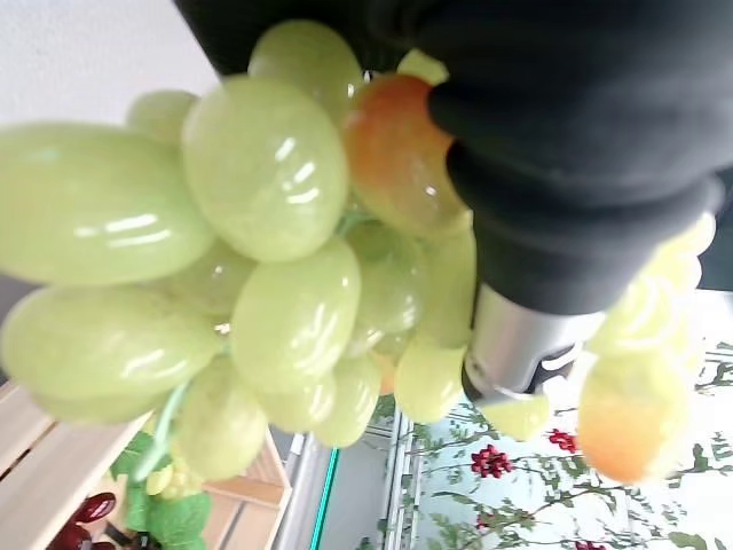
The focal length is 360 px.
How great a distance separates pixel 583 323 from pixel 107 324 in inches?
3.53

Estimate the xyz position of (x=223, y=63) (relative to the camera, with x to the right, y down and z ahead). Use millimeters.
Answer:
(-35, -53, 83)

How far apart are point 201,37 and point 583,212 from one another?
0.08 m

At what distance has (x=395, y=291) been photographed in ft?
0.28

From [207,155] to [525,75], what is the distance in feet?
0.16

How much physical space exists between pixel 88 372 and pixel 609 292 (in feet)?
0.31

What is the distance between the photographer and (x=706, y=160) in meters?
0.04

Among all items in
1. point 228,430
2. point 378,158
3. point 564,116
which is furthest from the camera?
point 228,430

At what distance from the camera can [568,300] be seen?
6.3 cm

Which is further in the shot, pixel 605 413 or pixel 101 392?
pixel 605 413

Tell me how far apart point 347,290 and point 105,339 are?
47 mm

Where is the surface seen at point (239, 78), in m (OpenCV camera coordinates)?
(-0.023, -0.037, 0.061)

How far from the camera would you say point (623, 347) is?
92 mm

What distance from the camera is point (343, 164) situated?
0.07 meters

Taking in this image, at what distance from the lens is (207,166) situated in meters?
0.06

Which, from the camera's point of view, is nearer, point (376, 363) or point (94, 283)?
point (94, 283)

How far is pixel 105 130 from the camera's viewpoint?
62 mm

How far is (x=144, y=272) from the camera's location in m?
0.07

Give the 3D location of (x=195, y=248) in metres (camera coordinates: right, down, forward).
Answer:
(-0.034, -0.009, 0.067)

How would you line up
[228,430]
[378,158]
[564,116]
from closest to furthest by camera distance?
[564,116]
[378,158]
[228,430]

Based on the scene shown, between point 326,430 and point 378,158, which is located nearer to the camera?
point 378,158

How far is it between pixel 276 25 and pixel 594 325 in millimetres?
87

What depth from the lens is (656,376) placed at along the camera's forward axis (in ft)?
0.30
